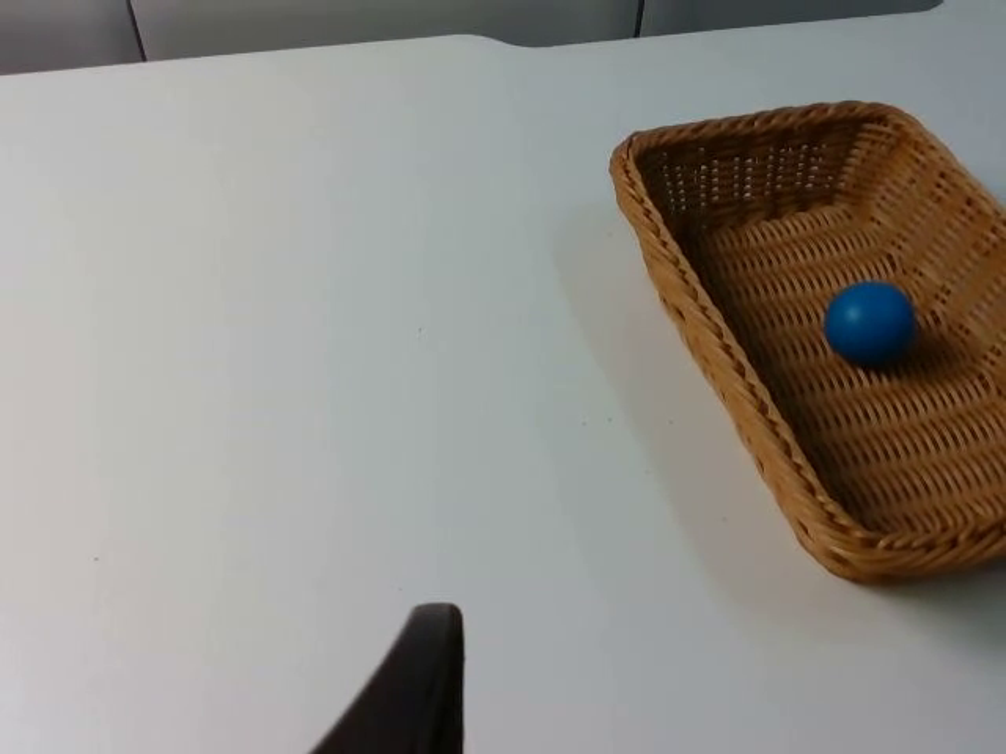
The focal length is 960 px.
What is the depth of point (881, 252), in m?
0.587
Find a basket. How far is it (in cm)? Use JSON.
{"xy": [818, 314], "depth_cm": 55.0}
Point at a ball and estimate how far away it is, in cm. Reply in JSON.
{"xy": [868, 322], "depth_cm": 50.0}
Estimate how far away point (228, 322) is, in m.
0.546
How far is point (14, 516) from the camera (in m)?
0.458
